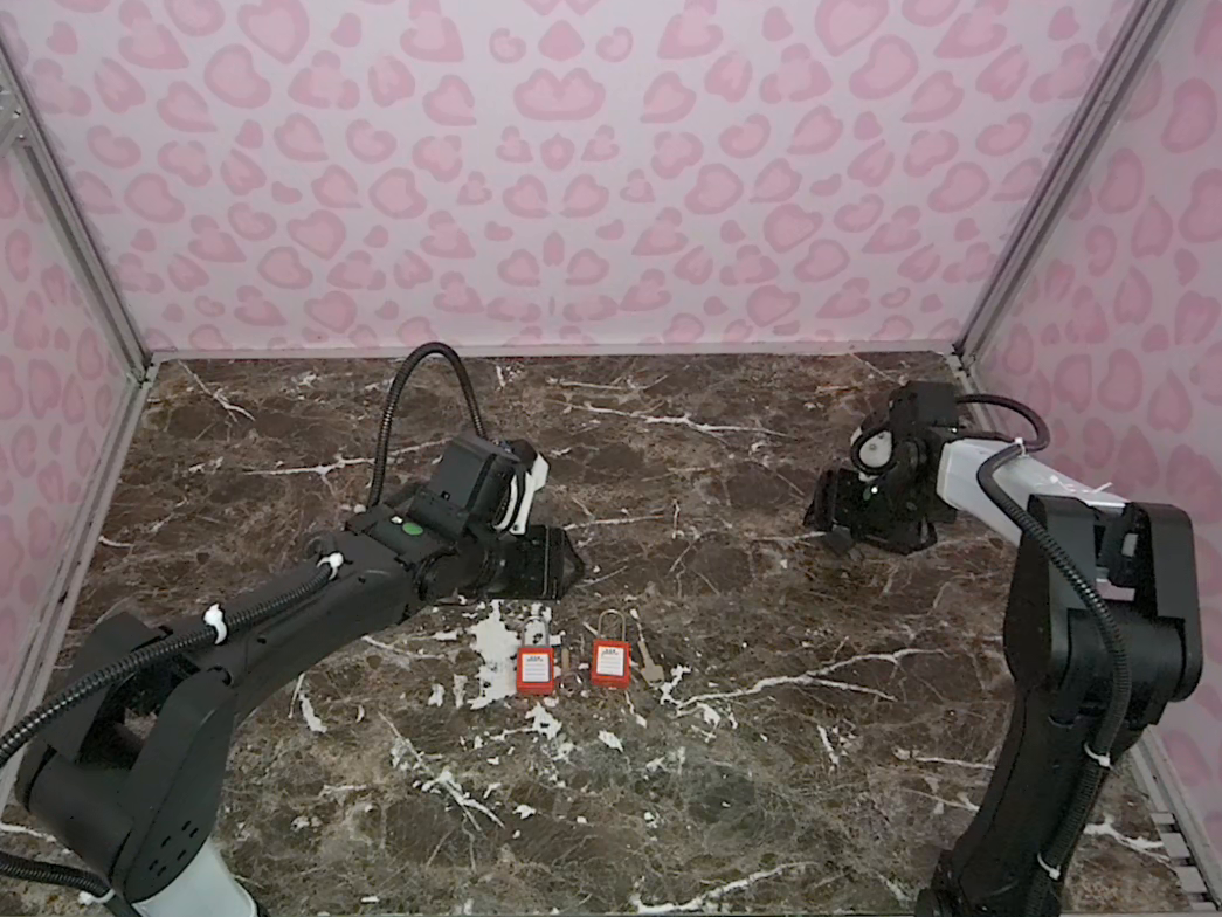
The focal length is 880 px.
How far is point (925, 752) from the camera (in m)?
0.874
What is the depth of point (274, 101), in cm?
98.6
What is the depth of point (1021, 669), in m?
0.577
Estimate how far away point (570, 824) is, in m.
0.834
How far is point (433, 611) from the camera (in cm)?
97.5
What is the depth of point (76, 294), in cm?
112.9
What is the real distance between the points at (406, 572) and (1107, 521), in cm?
47.5
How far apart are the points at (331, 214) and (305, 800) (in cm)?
67.9
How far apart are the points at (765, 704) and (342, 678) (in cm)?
44.4
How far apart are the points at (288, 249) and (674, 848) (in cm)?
82.8
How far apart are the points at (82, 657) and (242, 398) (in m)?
0.742
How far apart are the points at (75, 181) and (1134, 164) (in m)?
1.205
